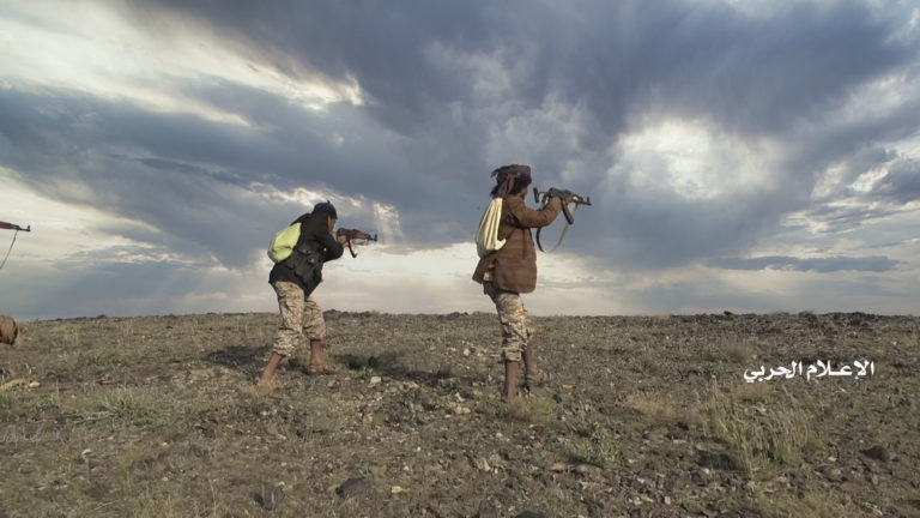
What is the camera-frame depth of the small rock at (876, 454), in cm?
555.7
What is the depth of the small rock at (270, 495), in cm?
473.4
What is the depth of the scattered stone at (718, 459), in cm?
543.4
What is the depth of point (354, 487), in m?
4.89
